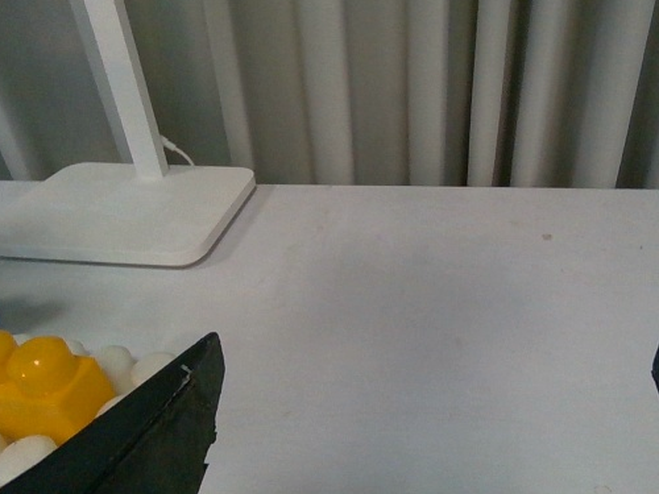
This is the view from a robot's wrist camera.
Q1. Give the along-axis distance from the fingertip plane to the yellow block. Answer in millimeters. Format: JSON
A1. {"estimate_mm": 88}

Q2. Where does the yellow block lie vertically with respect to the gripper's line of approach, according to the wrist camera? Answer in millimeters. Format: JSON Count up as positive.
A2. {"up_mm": -107}

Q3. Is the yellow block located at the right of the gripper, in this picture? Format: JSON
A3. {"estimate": false}

